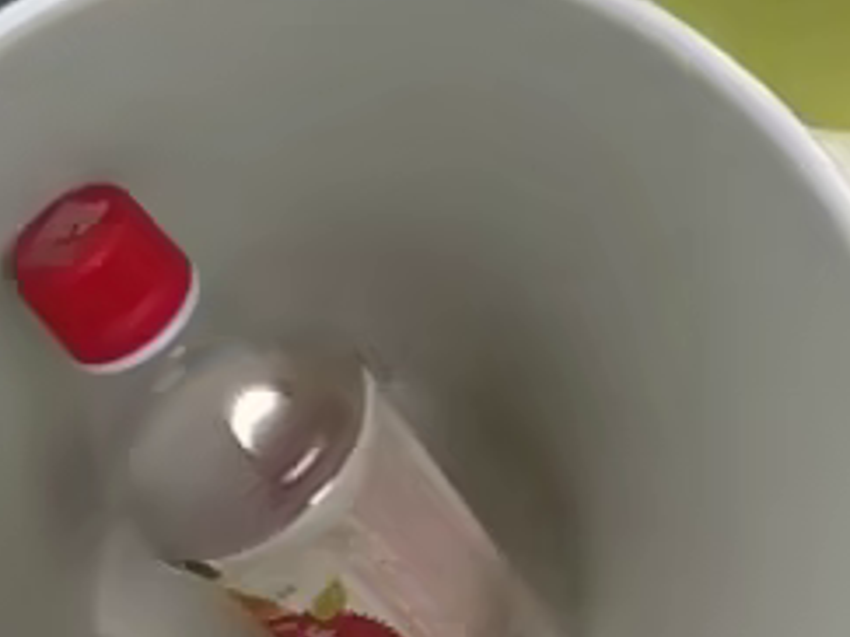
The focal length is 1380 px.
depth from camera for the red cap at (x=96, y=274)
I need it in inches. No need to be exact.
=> It's roughly 11 in from the lens.
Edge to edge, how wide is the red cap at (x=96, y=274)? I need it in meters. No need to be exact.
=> Around 0.03 m, I'd say.
